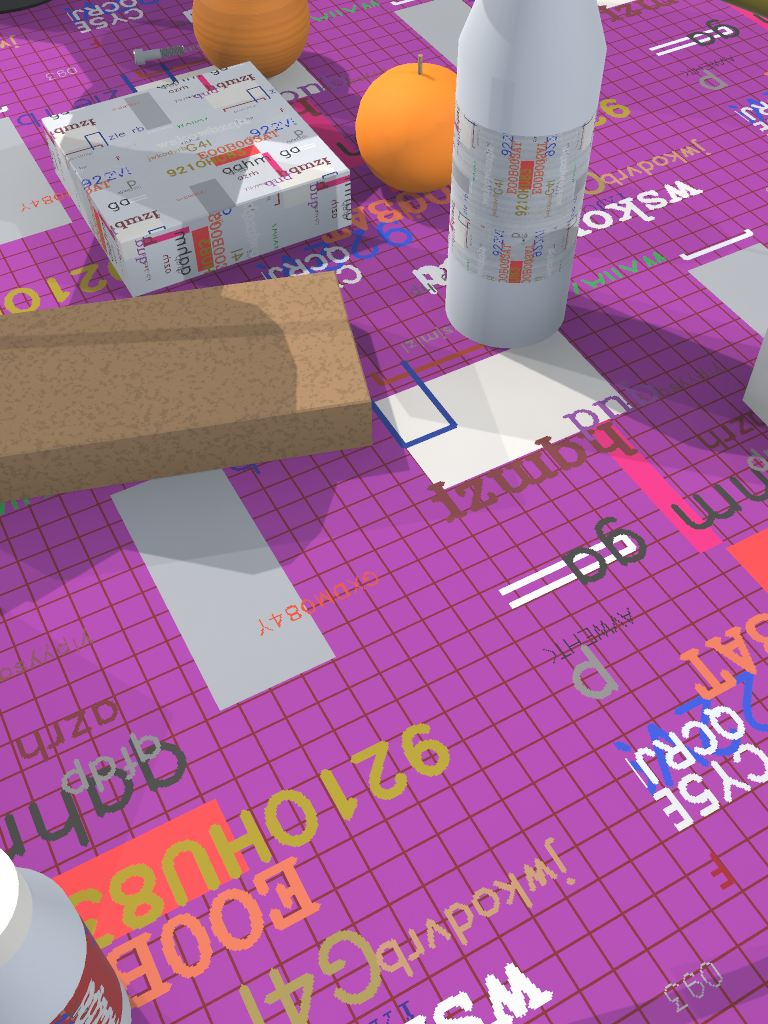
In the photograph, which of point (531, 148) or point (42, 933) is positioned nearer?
point (42, 933)

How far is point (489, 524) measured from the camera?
18.44 inches

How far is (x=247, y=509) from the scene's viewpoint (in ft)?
1.556

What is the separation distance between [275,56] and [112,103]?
0.109 meters

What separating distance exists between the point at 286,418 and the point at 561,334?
15.5cm

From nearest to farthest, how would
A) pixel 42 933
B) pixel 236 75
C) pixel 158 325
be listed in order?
pixel 42 933, pixel 158 325, pixel 236 75

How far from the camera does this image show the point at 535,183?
18.33 inches

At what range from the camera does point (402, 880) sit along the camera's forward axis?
37.2 cm

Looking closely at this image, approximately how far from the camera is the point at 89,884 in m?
0.372

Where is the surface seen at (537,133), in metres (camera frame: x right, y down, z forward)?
(0.062, -0.153, 0.447)

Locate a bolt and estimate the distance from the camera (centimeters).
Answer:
(156, 54), 70.3 centimeters

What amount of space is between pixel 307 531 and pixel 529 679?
113 millimetres

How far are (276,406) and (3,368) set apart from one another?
124 millimetres

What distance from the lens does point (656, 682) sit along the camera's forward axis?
1.377 feet

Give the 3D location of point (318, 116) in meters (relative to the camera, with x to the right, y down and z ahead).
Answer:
(-0.040, -0.239, 0.668)

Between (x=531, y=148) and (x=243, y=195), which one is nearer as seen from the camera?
(x=531, y=148)

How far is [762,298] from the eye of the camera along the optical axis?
56.0 centimetres

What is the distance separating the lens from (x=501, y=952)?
35.7cm
